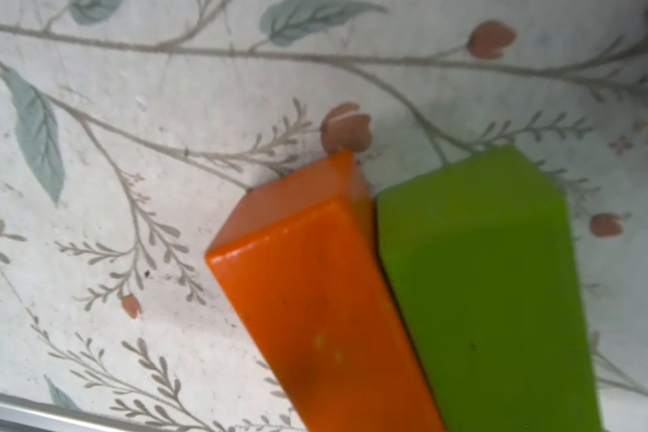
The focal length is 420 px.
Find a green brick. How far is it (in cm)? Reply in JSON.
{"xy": [491, 315], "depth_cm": 7.5}
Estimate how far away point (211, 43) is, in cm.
8.8
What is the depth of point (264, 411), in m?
0.138
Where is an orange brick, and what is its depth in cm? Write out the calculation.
Position in the image: (328, 315)
Edge pixels: (252, 338), (389, 294)
Apparent size = sqrt((389 - 252)**2 + (338 - 294)**2) = 144 px
Actual size ~ 2.9 cm
Depth = focal length * actual size / apparent size = 420 * 2.9 / 144 = 8.5 cm
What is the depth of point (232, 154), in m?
0.098
